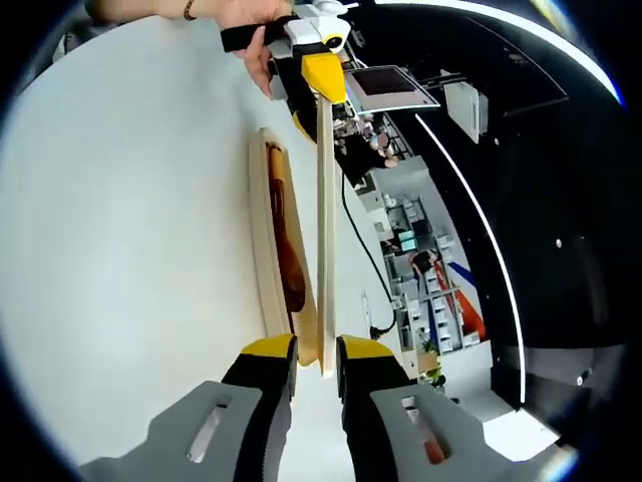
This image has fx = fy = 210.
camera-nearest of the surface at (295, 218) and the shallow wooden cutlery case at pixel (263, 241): shallow wooden cutlery case at pixel (263, 241)
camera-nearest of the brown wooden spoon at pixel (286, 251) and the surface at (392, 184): brown wooden spoon at pixel (286, 251)
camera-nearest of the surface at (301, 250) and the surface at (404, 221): surface at (301, 250)
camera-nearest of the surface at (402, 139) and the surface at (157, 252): surface at (157, 252)
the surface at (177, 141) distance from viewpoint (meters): 0.118
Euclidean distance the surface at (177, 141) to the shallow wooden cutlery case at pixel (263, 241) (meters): 0.110
